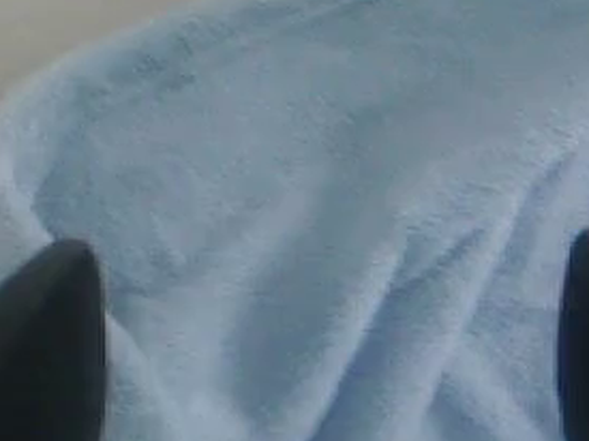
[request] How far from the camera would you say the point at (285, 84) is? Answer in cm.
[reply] 35.7 cm
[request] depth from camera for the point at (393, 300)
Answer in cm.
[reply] 34.4 cm
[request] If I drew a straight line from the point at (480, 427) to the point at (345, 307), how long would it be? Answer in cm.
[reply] 5.6 cm
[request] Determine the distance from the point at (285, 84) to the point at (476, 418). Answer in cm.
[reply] 12.5 cm
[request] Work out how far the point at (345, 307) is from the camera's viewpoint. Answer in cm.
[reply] 33.9 cm
